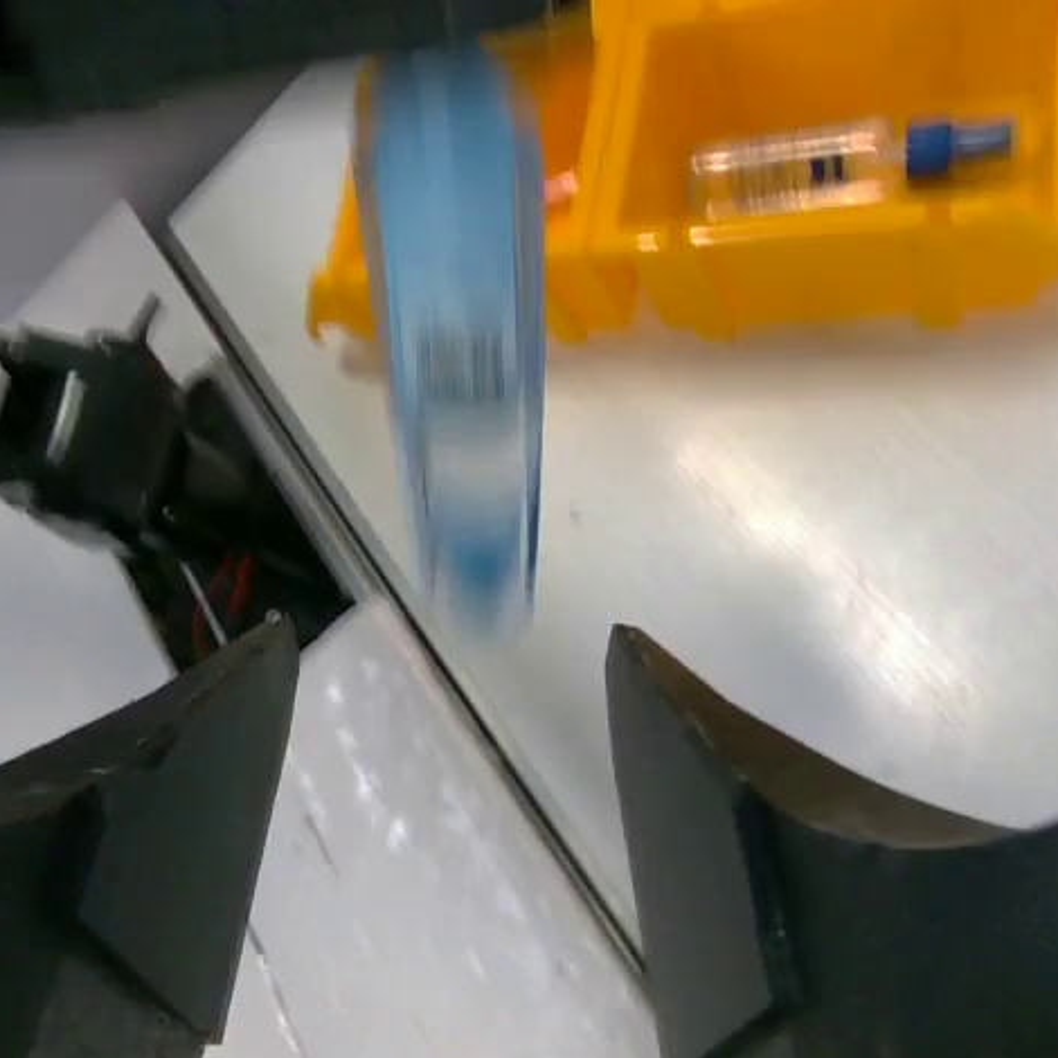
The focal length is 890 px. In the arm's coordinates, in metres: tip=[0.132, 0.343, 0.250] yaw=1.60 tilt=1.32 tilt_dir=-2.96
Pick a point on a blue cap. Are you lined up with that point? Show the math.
Blue cap: at (939, 145)
Where the gripper would land, going straight down: (761, 794)
Error right in the image ≈ 0.106 m
Error up in the image ≈ 0.237 m
Image right, in the arm's axes = (cos(yaw), sin(yaw)) = (cos(1.60), sin(1.60)) = (-0.029, 1.000)
Image up, in the arm's axes = (-sin(yaw), cos(yaw)) = (-1.000, -0.029)
Move = error right × image right + error up × image up = 0.106 × (-0.029, 1.000) + 0.237 × (-1.000, -0.029) = (-0.240, 0.099) m
Goal = tip + move = (0.132, 0.343) + (-0.240, 0.099) = (-0.108, 0.442) m
Distance to move = √((-0.240)² + 0.099²) = 0.260 m
Lined up (within 0.02 m)? 0.260 ≥ 0.02, so no
